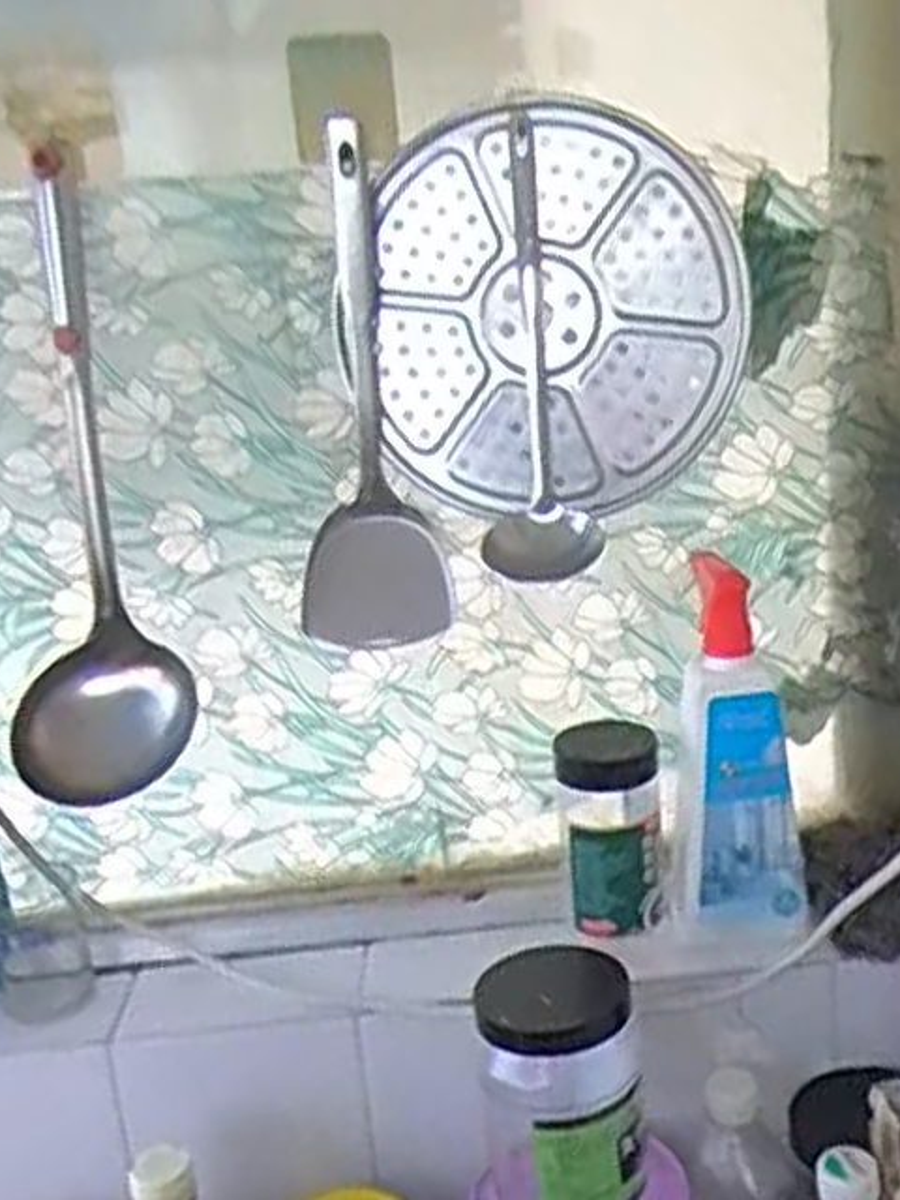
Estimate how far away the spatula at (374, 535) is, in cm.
77.4
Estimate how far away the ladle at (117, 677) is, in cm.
72.9
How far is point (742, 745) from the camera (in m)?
0.77
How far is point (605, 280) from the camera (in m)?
0.76
